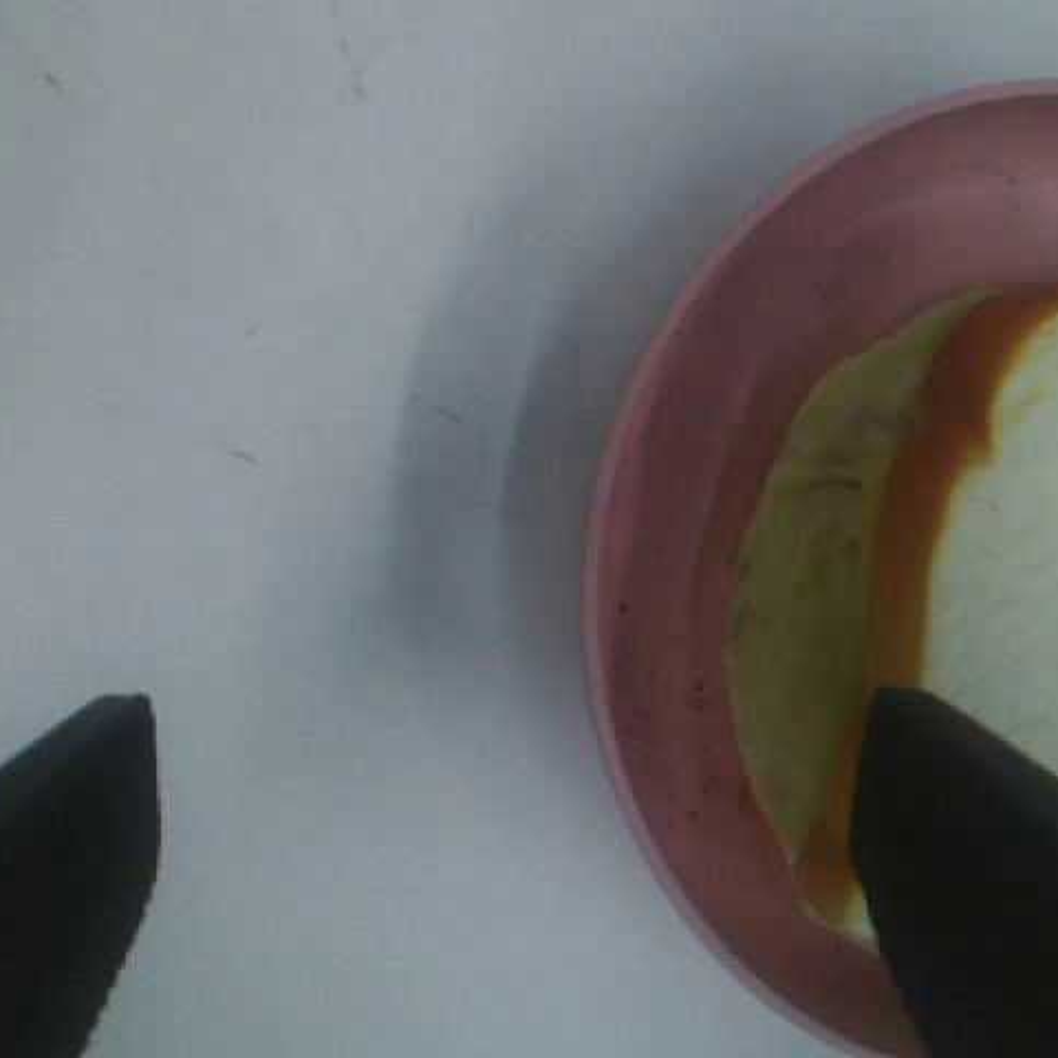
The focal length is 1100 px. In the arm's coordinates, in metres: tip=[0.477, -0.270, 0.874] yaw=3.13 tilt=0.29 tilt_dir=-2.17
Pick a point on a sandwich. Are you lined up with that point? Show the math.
Sandwich: at (1039, 574)
Going straight down, the gripper lands at: (401, 559)
Gap right in the picture ≈ 0.118 m
Gap up in the picture ≈ 0.004 m
Picture right, in the arm's axes = (cos(yaw), sin(yaw)) = (cos(3.13), sin(3.13)) = (-1.000, 0.012)
Picture up, in the arm's axes = (-sin(yaw), cos(yaw)) = (-0.012, -1.000)
Move = gap right × picture right + gap up × picture up = 0.118 × (-1.000, 0.012) + 0.004 × (-0.012, -1.000) = (-0.118, -0.003) m
Goal = tip + move = (0.477, -0.270) + (-0.118, -0.003) = (0.359, -0.273) m
Distance to move = √((-0.118)² + (-0.003)²) = 0.118 m
Lined up (within 0.02 m)? 0.118 ≥ 0.02, so no
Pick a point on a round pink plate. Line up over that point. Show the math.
Round pink plate: at (686, 463)
Going straight down, the gripper lands at: (401, 559)
Gap right in the picture ≈ 0.064 m
Gap up in the picture ≈ 0.021 m
Picture right, in the arm's axes = (cos(yaw), sin(yaw)) = (cos(3.13), sin(3.13)) = (-1.000, 0.012)
Picture up, in the arm's axes = (-sin(yaw), cos(yaw)) = (-0.012, -1.000)
Move = gap right × picture right + gap up × picture up = 0.064 × (-1.000, 0.012) + 0.021 × (-0.012, -1.000) = (-0.064, -0.020) m
Goal = tip + move = (0.477, -0.270) + (-0.064, -0.020) = (0.413, -0.290) m
Distance to move = √((-0.064)² + (-0.020)²) = 0.067 m
Already lined up (within 0.02 m)? 0.067 ≥ 0.02, so no
